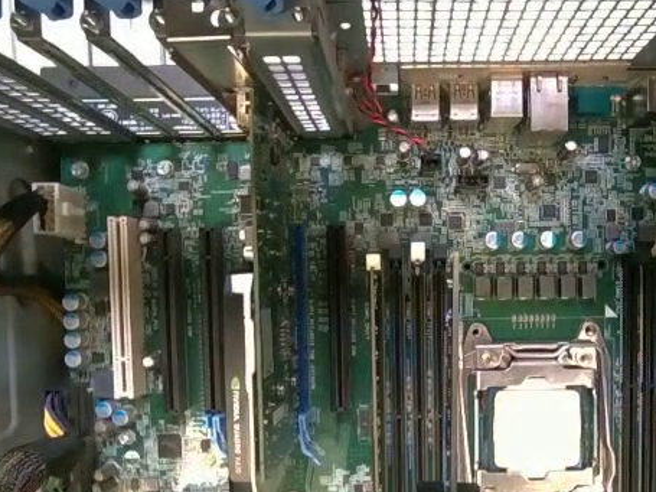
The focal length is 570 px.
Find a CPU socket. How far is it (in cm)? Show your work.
Location: (539, 435)
Edges: (468, 417), (606, 416)
Size in the image = √((606 − 468)² + (417 − 416)²) = 138 px
Actual size ≈ 6.9 cm
Depth = focal length × actual size ÷ size in the image = 570 × 6.9 ÷ 138 = 28.5 cm
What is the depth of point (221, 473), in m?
0.284
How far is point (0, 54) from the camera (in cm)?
17.5
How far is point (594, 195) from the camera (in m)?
0.278
